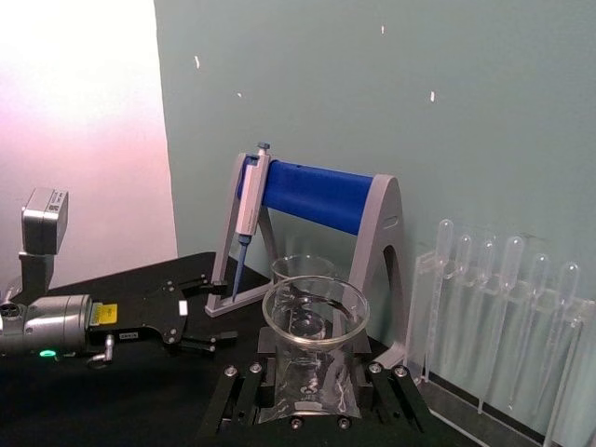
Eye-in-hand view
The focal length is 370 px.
> What distance separates the flask at (312, 321) from the camera, in inches?
6.5 in
> Could you work out the distance between the flask at (312, 321) and the spot at pixel (196, 39), in inches?
33.0 in
> Could you work out the distance between the spot at pixel (527, 392) and the spot at pixel (340, 113), in inches?
16.7 in
> Which is farther away in this picture, the spot at pixel (471, 43) or the spot at pixel (196, 39)?
the spot at pixel (196, 39)
> Estimate the camera's range to the spot at pixel (454, 349). Use inches.
18.3 in
> Is the distance from the camera to the spot at pixel (340, 113) smaller than the distance from the camera to the spot at pixel (527, 392)?
no
